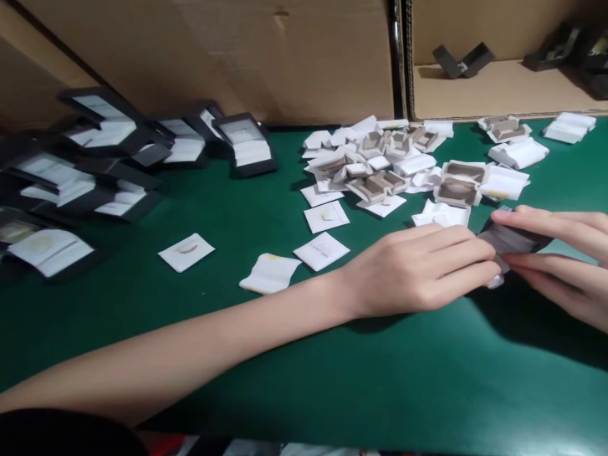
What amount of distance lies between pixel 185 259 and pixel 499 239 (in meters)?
0.297

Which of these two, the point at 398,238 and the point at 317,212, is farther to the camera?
the point at 317,212

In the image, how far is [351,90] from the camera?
0.314 m

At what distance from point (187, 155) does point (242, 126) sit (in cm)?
9.5

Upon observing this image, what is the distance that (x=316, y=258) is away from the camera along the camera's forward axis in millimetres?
259

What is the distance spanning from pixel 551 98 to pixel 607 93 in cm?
106.9

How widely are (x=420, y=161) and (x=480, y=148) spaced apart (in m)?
0.099

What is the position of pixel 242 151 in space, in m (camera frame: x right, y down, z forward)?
(-0.073, -0.126, 0.361)

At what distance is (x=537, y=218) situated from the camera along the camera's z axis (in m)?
0.135

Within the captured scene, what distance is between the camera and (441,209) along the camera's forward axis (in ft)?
0.812

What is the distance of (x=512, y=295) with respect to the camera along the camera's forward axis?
178mm

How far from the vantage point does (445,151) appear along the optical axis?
0.952 feet

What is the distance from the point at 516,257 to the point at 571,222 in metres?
0.051

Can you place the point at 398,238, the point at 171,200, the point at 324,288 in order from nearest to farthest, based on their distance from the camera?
1. the point at 398,238
2. the point at 324,288
3. the point at 171,200

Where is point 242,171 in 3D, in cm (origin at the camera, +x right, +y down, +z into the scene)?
(-6.9, -9.2, 35.1)

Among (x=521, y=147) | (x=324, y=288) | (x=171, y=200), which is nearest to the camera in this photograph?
(x=324, y=288)

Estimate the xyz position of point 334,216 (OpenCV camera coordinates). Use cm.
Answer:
(3.2, -1.6, 28.4)

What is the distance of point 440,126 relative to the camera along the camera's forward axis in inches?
12.45

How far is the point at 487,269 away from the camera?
5.77 inches

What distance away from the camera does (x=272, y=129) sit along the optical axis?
0.417 meters

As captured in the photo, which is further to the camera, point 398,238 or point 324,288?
point 324,288

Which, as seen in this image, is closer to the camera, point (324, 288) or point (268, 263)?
point (324, 288)

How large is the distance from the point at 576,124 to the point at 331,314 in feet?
1.345
